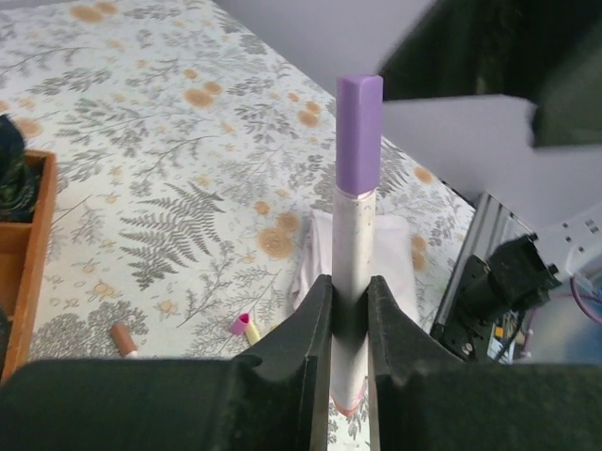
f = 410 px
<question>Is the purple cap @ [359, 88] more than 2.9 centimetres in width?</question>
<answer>No.</answer>
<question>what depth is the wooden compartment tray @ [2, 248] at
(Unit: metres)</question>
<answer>0.349 metres.</answer>
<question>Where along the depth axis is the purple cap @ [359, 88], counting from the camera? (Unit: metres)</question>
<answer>0.099 metres.</answer>
